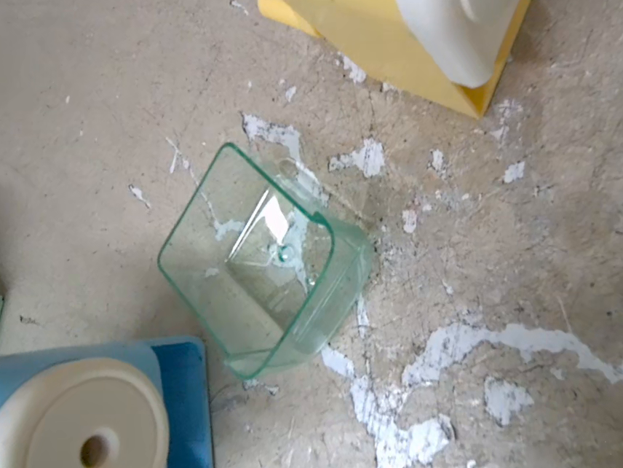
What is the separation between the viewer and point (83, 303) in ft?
0.848

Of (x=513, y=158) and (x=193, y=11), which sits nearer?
(x=513, y=158)

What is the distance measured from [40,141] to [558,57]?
0.254m

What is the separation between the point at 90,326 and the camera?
255 millimetres

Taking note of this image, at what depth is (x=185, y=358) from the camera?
20.9cm

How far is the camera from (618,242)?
132 mm

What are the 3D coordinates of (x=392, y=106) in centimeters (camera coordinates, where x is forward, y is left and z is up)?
(17.9, -3.1, 4.4)

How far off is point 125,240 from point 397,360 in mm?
141

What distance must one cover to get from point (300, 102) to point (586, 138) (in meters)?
0.110

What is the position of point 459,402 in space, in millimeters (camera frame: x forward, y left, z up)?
(155, -50, -52)

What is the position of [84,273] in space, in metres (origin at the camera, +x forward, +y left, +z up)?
(0.260, 0.101, -0.018)

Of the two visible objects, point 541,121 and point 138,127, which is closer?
point 541,121

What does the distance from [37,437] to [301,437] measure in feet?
0.266

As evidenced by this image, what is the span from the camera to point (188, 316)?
0.223m

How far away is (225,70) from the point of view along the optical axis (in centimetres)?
22.5

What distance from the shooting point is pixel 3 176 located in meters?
0.301

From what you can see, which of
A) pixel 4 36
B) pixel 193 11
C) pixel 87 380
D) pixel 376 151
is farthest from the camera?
pixel 4 36

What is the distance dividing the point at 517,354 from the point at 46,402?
5.20 inches

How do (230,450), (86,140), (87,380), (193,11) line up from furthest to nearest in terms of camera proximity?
1. (86,140)
2. (193,11)
3. (230,450)
4. (87,380)

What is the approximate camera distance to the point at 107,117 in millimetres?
262

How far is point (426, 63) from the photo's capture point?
12.4cm

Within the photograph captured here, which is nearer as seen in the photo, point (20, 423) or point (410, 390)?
point (20, 423)

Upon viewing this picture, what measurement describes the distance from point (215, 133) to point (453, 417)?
0.480 feet
